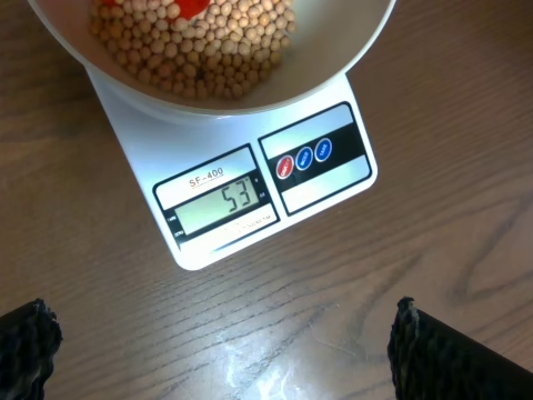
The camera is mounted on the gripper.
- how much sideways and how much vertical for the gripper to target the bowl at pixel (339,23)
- right by 5.8 centimeters, up by 7.3 centimeters
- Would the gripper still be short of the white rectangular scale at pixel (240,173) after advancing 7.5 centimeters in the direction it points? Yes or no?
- yes
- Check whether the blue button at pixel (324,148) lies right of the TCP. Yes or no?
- yes
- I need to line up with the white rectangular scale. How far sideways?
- right by 0.9 centimeters
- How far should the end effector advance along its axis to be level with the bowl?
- approximately 13.4 centimeters
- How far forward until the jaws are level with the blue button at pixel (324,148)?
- approximately 16.0 centimeters
